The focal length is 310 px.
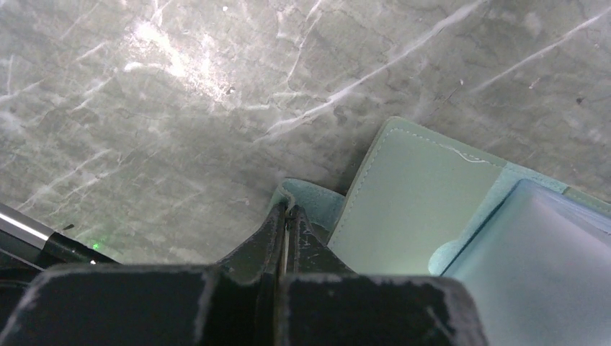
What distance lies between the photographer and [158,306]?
0.103 feet

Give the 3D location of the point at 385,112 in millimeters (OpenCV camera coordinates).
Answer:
(35, -27, 133)

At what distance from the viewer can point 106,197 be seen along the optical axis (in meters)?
0.16

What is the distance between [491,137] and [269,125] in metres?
0.10

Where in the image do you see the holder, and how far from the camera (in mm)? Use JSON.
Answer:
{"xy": [411, 194], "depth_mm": 137}

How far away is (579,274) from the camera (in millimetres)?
113

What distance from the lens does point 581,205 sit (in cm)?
14.1

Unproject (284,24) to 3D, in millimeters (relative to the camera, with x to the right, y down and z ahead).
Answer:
(-8, -58, 119)

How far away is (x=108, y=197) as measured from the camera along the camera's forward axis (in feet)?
0.52

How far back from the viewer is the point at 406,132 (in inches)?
5.09

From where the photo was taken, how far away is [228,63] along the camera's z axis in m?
0.13

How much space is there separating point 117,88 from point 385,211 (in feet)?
0.42

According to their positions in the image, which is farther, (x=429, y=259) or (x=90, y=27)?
(x=429, y=259)

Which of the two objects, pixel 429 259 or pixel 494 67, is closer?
pixel 494 67

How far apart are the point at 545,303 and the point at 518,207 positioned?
0.129 feet

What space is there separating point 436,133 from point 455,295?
0.361 feet

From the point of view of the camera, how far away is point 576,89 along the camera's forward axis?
0.415 ft

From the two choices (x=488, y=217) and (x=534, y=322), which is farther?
(x=488, y=217)
